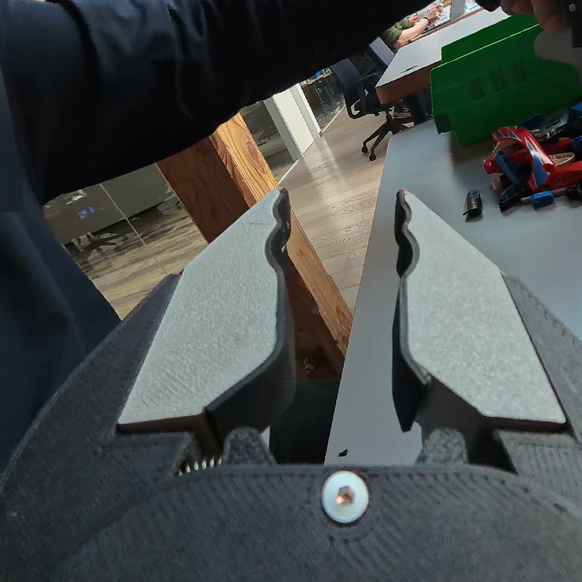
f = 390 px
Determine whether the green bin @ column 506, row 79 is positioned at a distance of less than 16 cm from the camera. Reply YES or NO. NO
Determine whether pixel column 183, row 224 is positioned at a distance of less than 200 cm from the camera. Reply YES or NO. NO
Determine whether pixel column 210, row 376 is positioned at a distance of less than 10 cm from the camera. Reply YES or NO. YES
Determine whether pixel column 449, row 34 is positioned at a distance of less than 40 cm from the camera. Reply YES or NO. NO
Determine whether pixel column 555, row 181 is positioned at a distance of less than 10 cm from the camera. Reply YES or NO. NO
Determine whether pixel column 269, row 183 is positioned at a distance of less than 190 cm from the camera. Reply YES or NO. YES
